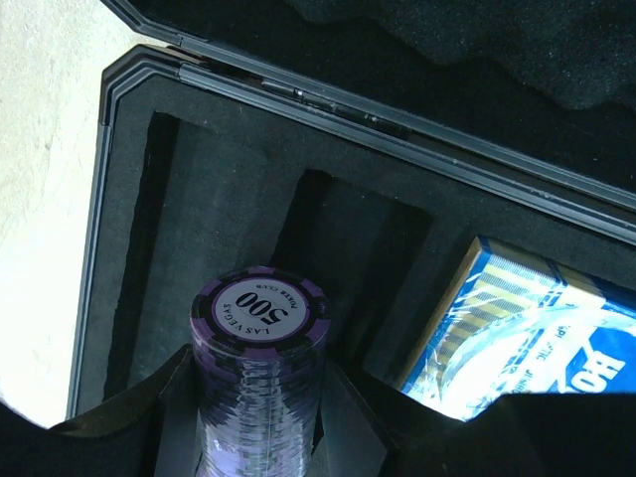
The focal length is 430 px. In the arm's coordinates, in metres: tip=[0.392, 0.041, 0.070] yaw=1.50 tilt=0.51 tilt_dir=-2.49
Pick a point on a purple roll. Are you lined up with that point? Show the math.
Purple roll: at (263, 311)
Spot straight below the gripper: (268, 337)
Error right in the image: about 0.009 m
Error up in the image: about 0.028 m
Image right, in the arm's axes = (cos(yaw), sin(yaw)) = (cos(1.50), sin(1.50)) = (0.071, 0.997)
Image up, in the arm's axes = (-sin(yaw), cos(yaw)) = (-0.997, 0.071)
Move = error right * image right + error up * image up = 0.009 * (0.071, 0.997) + 0.028 * (-0.997, 0.071) = (-0.027, 0.011) m
New position = tip + move = (0.392, 0.041) + (-0.027, 0.011) = (0.365, 0.052) m
Length of the move = sqrt((-0.027)^2 + 0.011^2) = 0.029 m
Lined up (within 0.02 m)? 0.029 >= 0.02, so no
